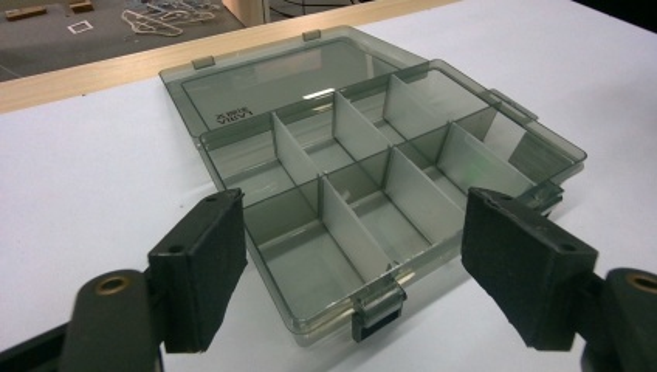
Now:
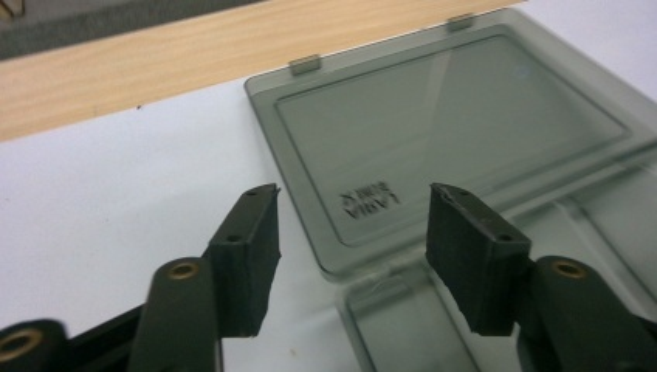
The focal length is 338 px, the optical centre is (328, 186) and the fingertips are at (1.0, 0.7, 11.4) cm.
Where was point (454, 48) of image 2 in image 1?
[308, 49]
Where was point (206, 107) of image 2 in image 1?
[133, 91]
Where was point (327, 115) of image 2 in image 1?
[216, 86]
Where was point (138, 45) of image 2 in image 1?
[87, 71]
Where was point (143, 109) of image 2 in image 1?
[86, 95]
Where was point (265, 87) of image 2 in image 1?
[175, 77]
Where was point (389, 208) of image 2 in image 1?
[245, 117]
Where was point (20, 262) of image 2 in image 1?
out of view
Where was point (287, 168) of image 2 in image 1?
[184, 111]
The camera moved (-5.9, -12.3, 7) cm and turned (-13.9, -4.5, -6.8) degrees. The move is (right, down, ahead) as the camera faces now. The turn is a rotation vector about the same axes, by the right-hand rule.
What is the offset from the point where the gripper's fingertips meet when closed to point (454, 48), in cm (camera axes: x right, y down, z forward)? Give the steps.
In image 1: (308, 49)
Lens distortion: small
With the camera's turn undone = (308, 49) rotated by (13.9, 4.5, 6.8) degrees = (358, -59)
Disparity in y = -59 − 48 = -107 px
Pixels from centre = -59 − 186 = -245 px
Depth = (focal length × move down − pixels from centre × move ahead) / disparity = (338 × (-12.3) − (-245) × 7) / (-107) = (-4157.4 − (-1715)) / (-107) = -2442.4 / (-107) = 22.8 cm
Right of the camera = (x − centre x) × depth / focal length = (454 − 328) × 22.8 / 338 = 8.5 cm
Down from the camera = (y − centre y) × depth / focal length = (48 − 186) × 22.8 / 338 = -9.3 cm
From the fingertips = (right, down, depth) − fingertips = (8.5, -9.3, 22.8) − (1.0, 0.7, 11.4) = (7.5, -10.0, 11.4) cm
Is that point where the fingertips would close? no
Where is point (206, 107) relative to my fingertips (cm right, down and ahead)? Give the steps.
In image 1: (133, 91)
Lens distortion: small
With the camera's turn undone = (133, 91) rotated by (13.9, 4.5, 6.8) degrees = (166, -23)
Disparity in y = -23 − 107 = -130 px
Pixels from centre = -23 − 186 = -209 px
Depth = (focal length × move down − pixels from centre × move ahead) / disparity = (338 × (-12.3) − (-209) × 7) / (-130) = (-4157.4 − (-1463)) / (-130) = -2694.4 / (-130) = 20.7 cm
Right of the camera = (x − centre x) × depth / focal length = (206 − 328) × 20.7 / 338 = -7.5 cm
Down from the camera = (y − centre y) × depth / focal length = (107 − 186) × 20.7 / 338 = -4.8 cm
From the fingertips = (right, down, depth) − fingertips = (-7.5, -4.8, 20.7) − (1.0, 0.7, 11.4) = (-8.5, -5.5, 9.3) cm
Is that point where the fingertips would close? no
